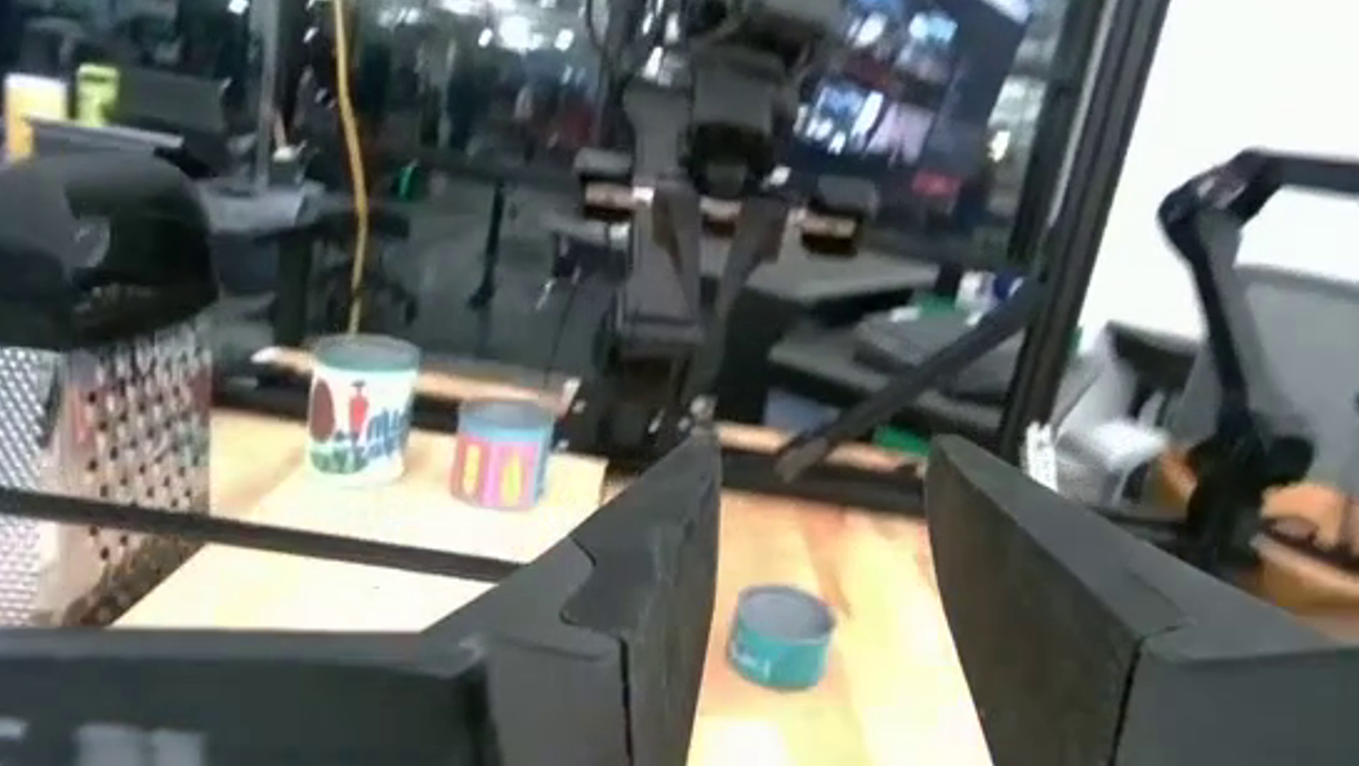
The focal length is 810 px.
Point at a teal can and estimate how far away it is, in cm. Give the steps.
Pixel: (784, 620)
Endpoints: (770, 687), (791, 587)
Size in the image = √((791 - 770)² + (687 - 587)²) = 102 px
Actual size ≈ 6.4 cm
Depth = focal length · actual size / size in the image = 810 · 6.4 / 102 = 50.8 cm
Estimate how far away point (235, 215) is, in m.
1.823
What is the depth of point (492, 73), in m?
3.147
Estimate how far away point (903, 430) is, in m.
0.977
